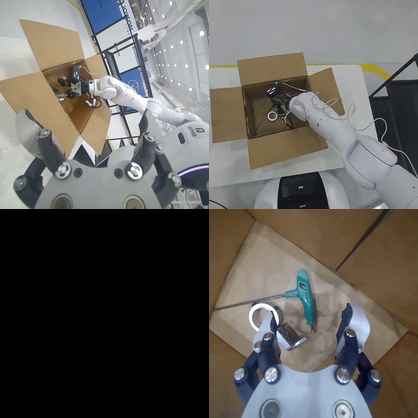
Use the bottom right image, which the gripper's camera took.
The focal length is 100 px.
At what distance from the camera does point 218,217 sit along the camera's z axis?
0.076 meters

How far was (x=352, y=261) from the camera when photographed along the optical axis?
0.267 feet

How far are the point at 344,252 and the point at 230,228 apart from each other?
0.139 m

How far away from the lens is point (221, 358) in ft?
0.476

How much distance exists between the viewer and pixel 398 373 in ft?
0.404

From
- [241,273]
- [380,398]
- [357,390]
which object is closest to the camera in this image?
[357,390]

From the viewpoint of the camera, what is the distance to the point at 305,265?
13.2cm

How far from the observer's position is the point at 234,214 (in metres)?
0.087

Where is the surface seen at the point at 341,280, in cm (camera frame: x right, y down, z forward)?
(4.0, -4.8, 13.4)

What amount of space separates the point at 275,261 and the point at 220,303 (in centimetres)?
12.7

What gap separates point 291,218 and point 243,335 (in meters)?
0.189

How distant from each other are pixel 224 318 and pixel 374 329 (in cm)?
26.1

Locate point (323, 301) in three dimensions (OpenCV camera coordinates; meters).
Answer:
(0.013, -0.018, 0.143)

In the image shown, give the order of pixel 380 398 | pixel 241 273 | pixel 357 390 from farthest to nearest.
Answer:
1. pixel 241 273
2. pixel 380 398
3. pixel 357 390

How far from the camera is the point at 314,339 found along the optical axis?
159 millimetres

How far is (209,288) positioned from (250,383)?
157mm

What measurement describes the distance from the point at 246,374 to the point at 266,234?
173 mm

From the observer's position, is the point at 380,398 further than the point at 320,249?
Yes

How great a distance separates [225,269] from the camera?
13.0 cm

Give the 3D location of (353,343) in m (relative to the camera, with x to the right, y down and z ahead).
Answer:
(0.032, 0.024, 0.075)

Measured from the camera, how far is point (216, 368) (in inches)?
5.11

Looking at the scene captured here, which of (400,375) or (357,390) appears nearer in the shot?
(357,390)
